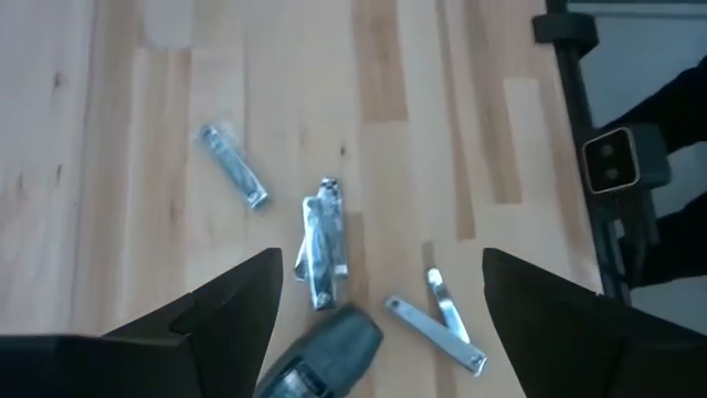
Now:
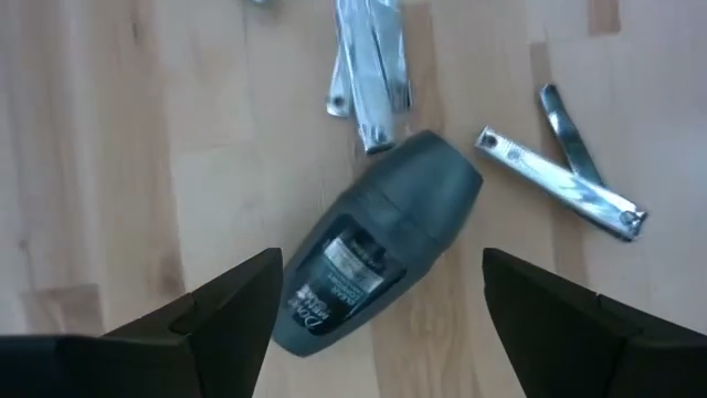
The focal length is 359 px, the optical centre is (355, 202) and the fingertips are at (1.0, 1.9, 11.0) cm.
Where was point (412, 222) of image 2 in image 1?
[338, 364]
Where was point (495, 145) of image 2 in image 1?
[398, 306]
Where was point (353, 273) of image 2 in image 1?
[301, 393]
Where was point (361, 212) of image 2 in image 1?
[308, 355]
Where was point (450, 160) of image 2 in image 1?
[363, 324]
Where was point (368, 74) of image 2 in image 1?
[320, 259]
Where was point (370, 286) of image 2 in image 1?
out of view
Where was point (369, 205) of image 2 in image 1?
[313, 350]
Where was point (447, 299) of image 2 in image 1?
out of view
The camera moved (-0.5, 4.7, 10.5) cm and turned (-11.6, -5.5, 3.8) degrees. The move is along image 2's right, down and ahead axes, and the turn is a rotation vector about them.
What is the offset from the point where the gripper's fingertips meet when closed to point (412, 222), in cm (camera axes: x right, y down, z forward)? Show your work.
Match in image 1: (338, 364)
Lens distortion: small
Corrected for the turn = (338, 364) rotated by (11.6, 5.5, -3.8) degrees = (380, 283)
Shift in y = 283 - 222 = 61 px
Pixels from centre = 283 - 202 = 81 px
Depth = (focal length * move down - pixels from centre * move ahead) / shift = (359 * 4.7 - 81 * 10.5) / 61 = (1687.3 - 850.5) / 61 = 836.8 / 61 = 13.7 cm
Right of the camera = (x - centre x) * depth / focal length = (412 - 355) * 13.7 / 359 = 2.2 cm
Down from the camera = (y - centre y) * depth / focal length = (222 - 202) * 13.7 / 359 = 0.8 cm
From the fingertips = (right, down, depth) - fingertips = (2.2, 0.8, 13.7) - (1.0, 1.9, 11.0) = (1.2, -1.1, 2.7) cm
Would closing now pinch that exact spot? no
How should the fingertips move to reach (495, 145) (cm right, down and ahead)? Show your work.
Match in image 1: (398, 306)
Lens distortion: small
Corrected for the turn = (398, 306) rotated by (11.6, 5.5, -3.8) degrees = (436, 228)
Shift in y = 228 - 145 = 83 px
Pixels from centre = 228 - 202 = 26 px
Depth = (focal length * move down - pixels from centre * move ahead) / shift = (359 * 4.7 - 26 * 10.5) / 83 = (1687.3 - 273) / 83 = 1414.3 / 83 = 17.0 cm
Right of the camera = (x - centre x) * depth / focal length = (495 - 355) * 17.0 / 359 = 6.6 cm
Down from the camera = (y - centre y) * depth / focal length = (145 - 202) * 17.0 / 359 = -2.7 cm
From the fingertips = (right, down, depth) - fingertips = (6.6, -2.7, 17.0) - (1.0, 1.9, 11.0) = (5.6, -4.6, 6.0) cm
Would closing now pinch that exact spot? no
